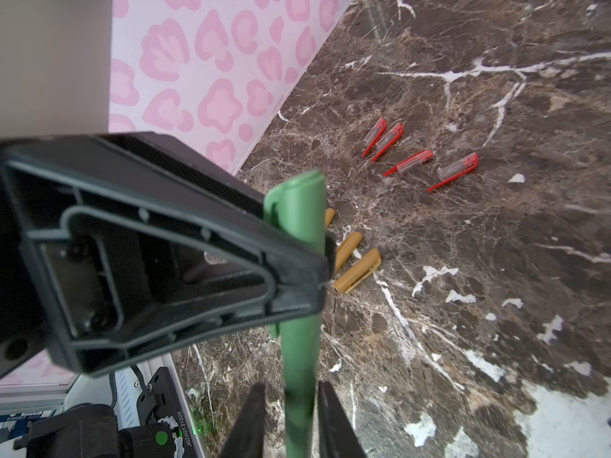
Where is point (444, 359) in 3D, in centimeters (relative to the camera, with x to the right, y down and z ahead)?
(11.2, 10.0, 21.8)

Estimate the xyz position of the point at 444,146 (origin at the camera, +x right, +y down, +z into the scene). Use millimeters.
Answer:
(146, -82, 283)

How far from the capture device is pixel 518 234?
224 millimetres

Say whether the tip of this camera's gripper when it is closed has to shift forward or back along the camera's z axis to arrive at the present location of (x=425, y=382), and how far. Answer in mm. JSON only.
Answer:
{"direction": "forward", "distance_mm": 124}

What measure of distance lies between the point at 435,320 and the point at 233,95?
481 millimetres

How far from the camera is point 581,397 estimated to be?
176 mm

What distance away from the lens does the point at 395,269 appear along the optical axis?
26.4 cm

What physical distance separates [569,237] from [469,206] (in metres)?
0.07

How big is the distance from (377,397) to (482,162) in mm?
226

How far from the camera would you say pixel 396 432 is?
8.50 inches

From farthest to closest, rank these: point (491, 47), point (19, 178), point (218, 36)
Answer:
1. point (218, 36)
2. point (491, 47)
3. point (19, 178)

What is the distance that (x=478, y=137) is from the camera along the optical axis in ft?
0.88

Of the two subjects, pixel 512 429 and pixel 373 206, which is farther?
pixel 373 206

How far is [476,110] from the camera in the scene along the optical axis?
0.918 ft

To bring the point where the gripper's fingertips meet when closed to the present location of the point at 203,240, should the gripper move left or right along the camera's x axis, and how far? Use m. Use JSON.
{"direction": "left", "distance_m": 0.019}

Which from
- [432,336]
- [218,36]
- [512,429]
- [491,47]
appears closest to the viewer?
[512,429]

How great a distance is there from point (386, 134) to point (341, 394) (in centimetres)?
27.0

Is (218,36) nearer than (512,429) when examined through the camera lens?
No

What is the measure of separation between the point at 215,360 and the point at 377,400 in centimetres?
21.5

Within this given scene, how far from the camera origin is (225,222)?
62mm

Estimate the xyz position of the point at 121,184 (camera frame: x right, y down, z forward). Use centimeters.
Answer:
(-4.4, -1.0, 5.8)

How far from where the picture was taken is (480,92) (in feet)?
0.93

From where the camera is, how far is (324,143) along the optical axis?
378mm

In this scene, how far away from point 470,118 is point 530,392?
233 mm

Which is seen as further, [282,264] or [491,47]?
[491,47]

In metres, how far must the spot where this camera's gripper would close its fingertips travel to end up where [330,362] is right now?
0.19

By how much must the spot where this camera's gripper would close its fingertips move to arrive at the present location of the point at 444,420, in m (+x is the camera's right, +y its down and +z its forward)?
(0.113, 0.086, 0.110)
